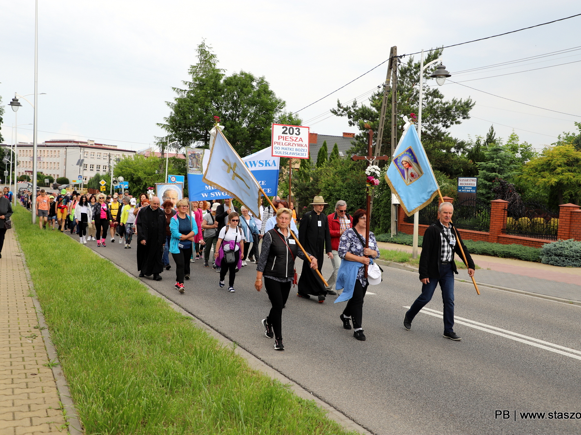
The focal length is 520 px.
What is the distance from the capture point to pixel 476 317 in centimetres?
830

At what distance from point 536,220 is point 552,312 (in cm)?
1019

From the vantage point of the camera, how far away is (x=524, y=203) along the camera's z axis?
65.7 feet

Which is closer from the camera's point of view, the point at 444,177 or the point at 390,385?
the point at 390,385

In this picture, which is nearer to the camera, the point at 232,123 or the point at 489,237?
the point at 489,237

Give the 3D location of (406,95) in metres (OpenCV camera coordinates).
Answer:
(7.64, -8.10, 34.19)

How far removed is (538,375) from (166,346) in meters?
3.98

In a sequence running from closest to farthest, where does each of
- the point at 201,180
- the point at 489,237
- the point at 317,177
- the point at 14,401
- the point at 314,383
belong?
the point at 14,401
the point at 314,383
the point at 201,180
the point at 489,237
the point at 317,177

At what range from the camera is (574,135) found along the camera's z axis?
166ft

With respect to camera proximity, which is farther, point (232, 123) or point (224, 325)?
point (232, 123)

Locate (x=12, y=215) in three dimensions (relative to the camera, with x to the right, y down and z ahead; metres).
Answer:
(-19.11, -0.12, 35.59)

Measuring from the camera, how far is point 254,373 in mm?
4977

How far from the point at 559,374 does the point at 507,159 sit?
2747 centimetres

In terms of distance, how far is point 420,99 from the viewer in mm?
17877

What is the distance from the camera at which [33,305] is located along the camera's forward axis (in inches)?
304

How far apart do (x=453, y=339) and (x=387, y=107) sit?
2859 centimetres

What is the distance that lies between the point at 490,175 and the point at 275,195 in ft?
70.3

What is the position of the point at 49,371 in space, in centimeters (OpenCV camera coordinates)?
(-226, 144, 484)

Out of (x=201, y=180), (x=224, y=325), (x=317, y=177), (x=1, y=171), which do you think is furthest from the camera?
(x=1, y=171)

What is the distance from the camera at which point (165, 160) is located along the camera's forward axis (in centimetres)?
5715

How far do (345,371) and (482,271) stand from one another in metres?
9.74

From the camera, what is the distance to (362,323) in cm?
763

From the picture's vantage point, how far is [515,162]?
33068mm
